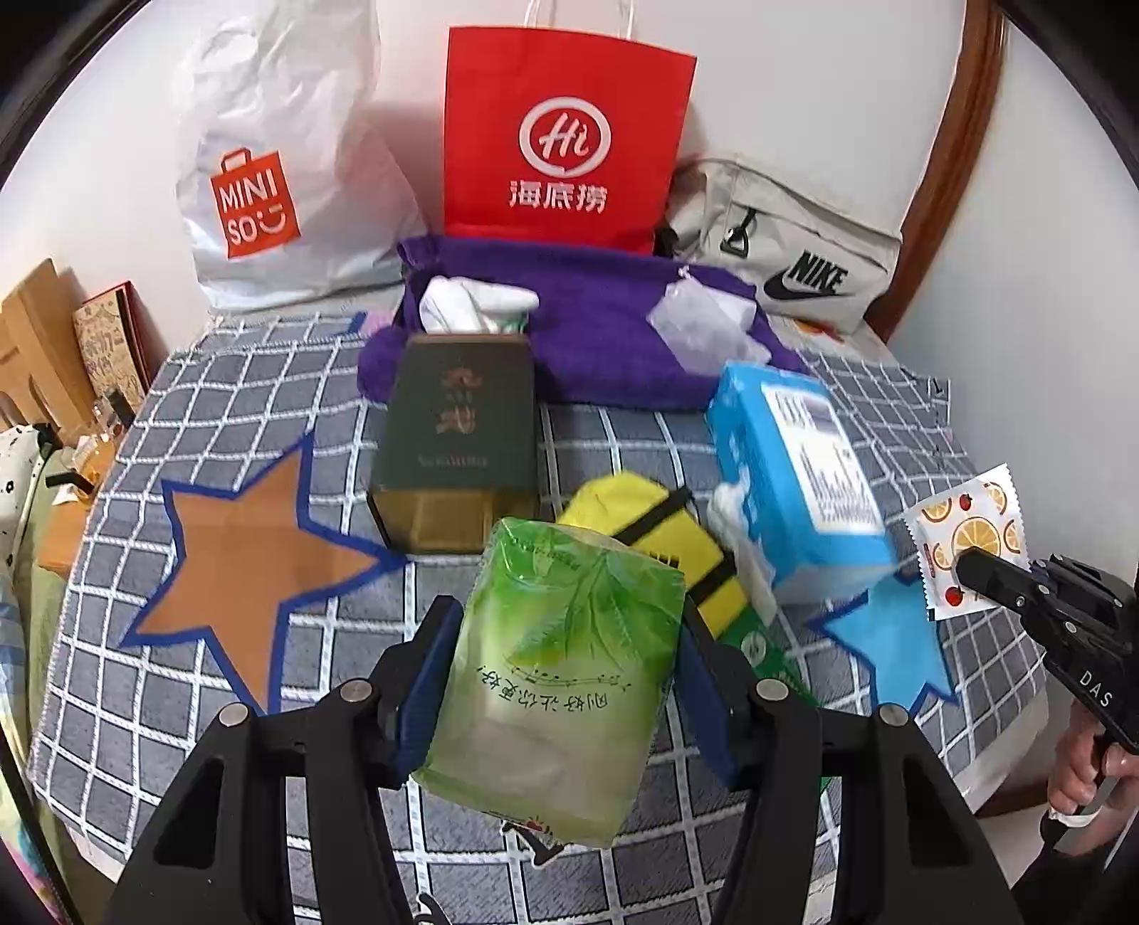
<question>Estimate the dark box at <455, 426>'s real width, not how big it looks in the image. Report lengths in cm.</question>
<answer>Around 7.7cm across.</answer>
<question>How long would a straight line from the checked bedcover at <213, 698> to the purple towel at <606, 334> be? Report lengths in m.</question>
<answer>Around 0.391m.</answer>
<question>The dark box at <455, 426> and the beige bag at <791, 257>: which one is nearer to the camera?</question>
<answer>Should be the dark box.</answer>
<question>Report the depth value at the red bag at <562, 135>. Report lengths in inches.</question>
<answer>12.0in, roughly.</answer>
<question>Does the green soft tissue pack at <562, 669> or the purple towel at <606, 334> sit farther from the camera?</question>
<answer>The purple towel is more distant.</answer>
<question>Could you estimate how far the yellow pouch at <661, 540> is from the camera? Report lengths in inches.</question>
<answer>9.1in, roughly.</answer>
